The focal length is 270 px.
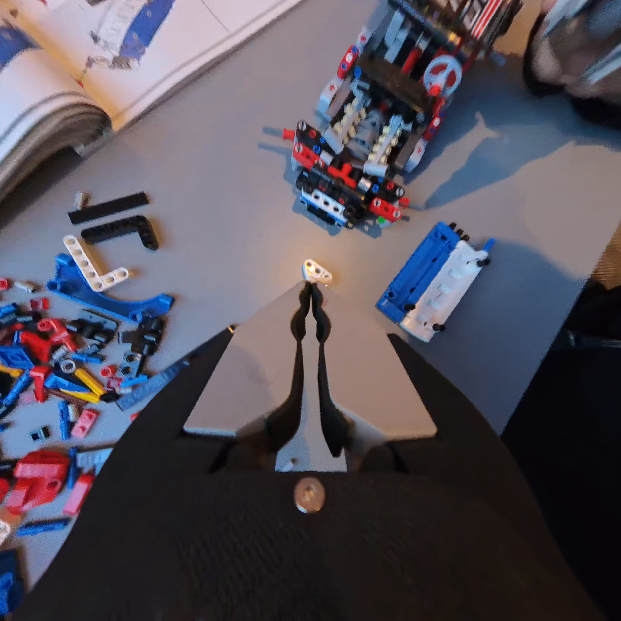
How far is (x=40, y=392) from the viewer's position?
0.164 m

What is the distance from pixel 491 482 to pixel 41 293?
0.798ft

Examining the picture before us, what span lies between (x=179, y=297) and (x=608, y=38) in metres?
0.325

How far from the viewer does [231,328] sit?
0.609 feet

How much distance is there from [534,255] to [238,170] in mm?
265

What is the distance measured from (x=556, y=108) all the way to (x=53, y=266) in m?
0.440

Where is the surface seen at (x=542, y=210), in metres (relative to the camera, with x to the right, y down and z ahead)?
(0.214, -0.093, 0.243)

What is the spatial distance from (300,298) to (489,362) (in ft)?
0.654

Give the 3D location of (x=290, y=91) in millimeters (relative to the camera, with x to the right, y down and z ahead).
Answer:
(-15, -170, 206)

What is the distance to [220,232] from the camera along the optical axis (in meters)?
0.193

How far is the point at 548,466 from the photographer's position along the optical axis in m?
0.248

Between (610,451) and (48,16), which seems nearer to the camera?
(48,16)

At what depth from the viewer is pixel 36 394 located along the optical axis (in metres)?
0.166

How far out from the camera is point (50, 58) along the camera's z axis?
0.154 meters

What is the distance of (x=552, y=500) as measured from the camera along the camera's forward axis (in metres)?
0.238

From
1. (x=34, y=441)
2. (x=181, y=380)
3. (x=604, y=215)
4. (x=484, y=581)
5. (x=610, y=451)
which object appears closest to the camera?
(x=484, y=581)

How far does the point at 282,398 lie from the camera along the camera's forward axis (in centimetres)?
7.2

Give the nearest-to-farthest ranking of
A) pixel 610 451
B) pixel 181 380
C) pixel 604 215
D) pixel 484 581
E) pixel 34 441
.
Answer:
pixel 484 581, pixel 181 380, pixel 34 441, pixel 610 451, pixel 604 215

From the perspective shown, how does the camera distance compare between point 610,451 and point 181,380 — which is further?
point 610,451

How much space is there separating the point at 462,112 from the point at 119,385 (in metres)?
0.345

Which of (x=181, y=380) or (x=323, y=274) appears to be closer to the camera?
(x=181, y=380)

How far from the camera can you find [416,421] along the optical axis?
0.067 m

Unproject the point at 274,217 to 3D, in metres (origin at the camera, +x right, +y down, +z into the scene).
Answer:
(-0.027, -0.070, 0.200)
